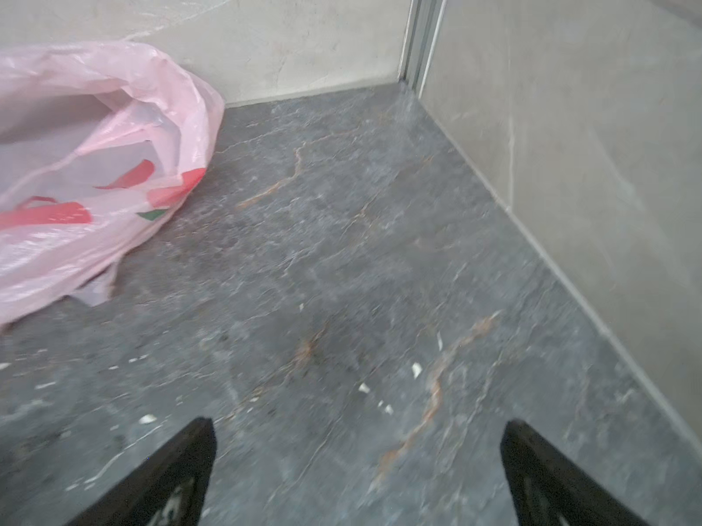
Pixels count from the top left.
**Question:** Estimate how far from the lens the plastic bag at 71,182 is. Give it in centimeters.
**Answer:** 32.5 centimetres

**Question:** how far between pixel 267,292 and the plastic bag at 71,182
Give it in centimeters.
**Answer:** 24.9 centimetres

**Question:** What is the depth value of pixel 482,271? Give it in centimeters.
**Answer:** 30.3 centimetres

**Question:** From this vantage point, how far off is pixel 60,292? Give it in centimeters.
**Answer:** 23.8 centimetres

**Question:** How far does the camera sit from pixel 267,292? Give it in centimeters.
**Answer:** 27.8 centimetres

**Question:** Estimate the camera's range to pixel 668,30. Give it in centimeters.
**Answer:** 22.9 centimetres

